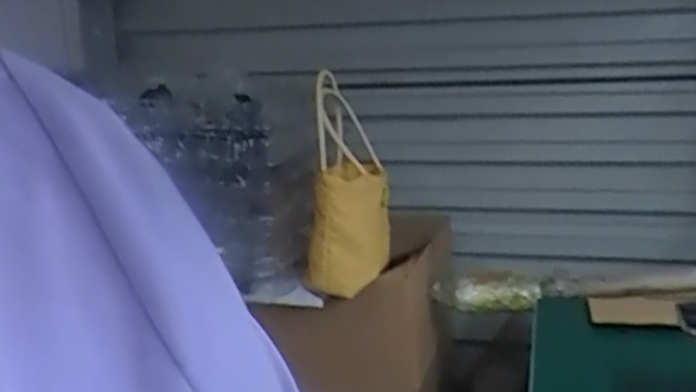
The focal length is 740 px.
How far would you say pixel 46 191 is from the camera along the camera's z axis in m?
0.191

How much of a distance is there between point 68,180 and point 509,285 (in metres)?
0.786

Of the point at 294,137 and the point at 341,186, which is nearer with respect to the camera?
the point at 341,186

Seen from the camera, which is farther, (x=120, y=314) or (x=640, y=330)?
(x=640, y=330)

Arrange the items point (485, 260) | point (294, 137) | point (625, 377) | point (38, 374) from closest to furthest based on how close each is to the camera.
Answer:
point (38, 374)
point (625, 377)
point (294, 137)
point (485, 260)

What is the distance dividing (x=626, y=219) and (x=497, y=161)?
8.30 inches

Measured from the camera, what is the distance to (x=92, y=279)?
0.189 meters

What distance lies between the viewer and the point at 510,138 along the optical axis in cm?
113.7

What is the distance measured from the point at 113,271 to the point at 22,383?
0.121 ft

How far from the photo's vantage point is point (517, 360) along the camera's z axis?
3.463 ft

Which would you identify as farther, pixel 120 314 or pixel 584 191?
pixel 584 191

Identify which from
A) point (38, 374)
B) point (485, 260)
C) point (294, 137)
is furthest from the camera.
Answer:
point (485, 260)

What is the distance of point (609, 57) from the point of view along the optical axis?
1.060 meters

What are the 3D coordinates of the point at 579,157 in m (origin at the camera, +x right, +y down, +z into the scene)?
(0.346, -0.058, 1.099)

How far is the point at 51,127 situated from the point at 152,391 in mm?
77

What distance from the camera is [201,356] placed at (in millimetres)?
192

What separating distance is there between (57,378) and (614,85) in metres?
1.035

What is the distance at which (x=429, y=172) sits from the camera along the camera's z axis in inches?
48.09

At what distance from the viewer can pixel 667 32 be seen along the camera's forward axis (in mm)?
1059

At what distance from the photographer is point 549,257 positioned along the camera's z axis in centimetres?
114.9

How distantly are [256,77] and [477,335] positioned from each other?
0.558 m

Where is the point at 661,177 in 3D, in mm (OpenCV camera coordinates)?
(462, -27, 1087)

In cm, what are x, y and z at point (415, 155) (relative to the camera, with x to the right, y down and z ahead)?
(11.3, -6.8, 122.7)
